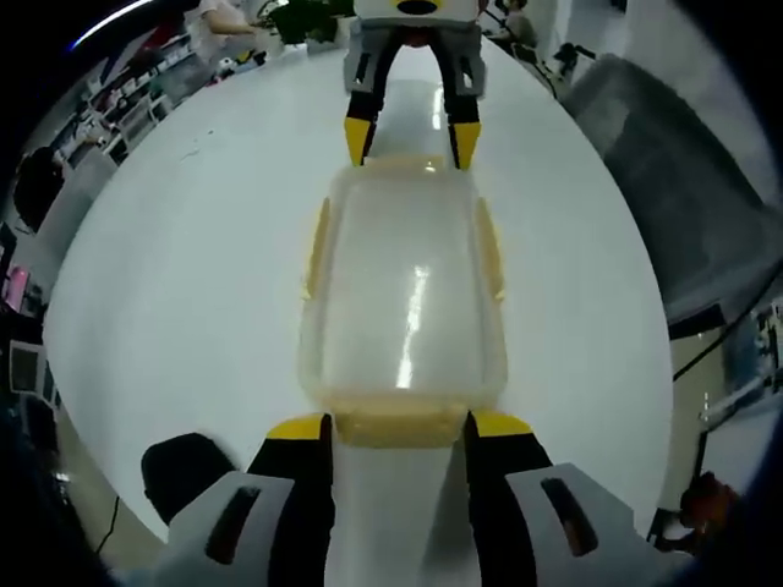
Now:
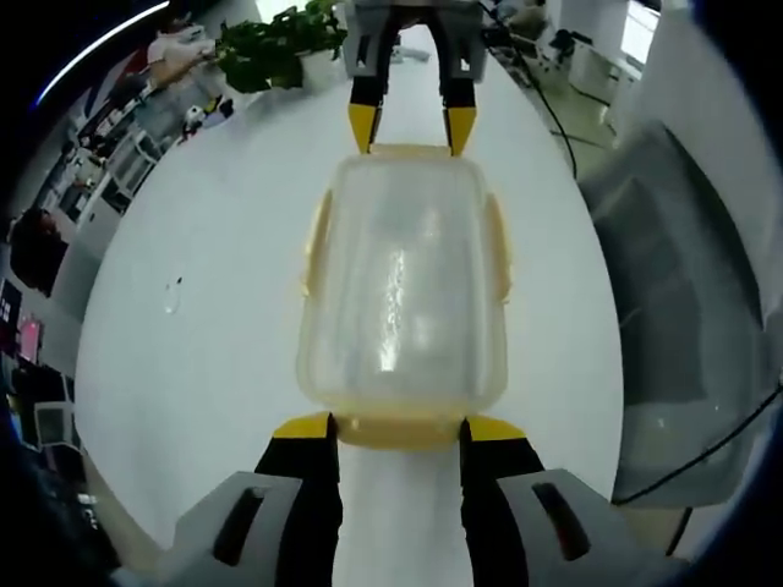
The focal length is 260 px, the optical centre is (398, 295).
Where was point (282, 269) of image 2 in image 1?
[318, 105]
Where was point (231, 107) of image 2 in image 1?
[264, 58]
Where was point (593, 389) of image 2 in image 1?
[598, 189]
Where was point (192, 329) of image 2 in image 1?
[215, 152]
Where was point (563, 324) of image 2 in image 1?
[555, 145]
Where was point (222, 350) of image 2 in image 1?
[244, 151]
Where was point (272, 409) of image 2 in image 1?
[284, 170]
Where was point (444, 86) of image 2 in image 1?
moved
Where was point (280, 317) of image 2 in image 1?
[312, 123]
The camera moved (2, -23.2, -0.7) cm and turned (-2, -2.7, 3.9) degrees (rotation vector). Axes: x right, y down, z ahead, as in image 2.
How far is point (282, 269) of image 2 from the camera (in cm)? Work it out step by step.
In image 1: (318, 105)
Lens distortion: too large to triangulate
Depth by eye ≈ 27.9 cm
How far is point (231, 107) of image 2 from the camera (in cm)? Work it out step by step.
In image 1: (264, 58)
Lens distortion: too large to triangulate
Depth by eye ≈ 52.7 cm
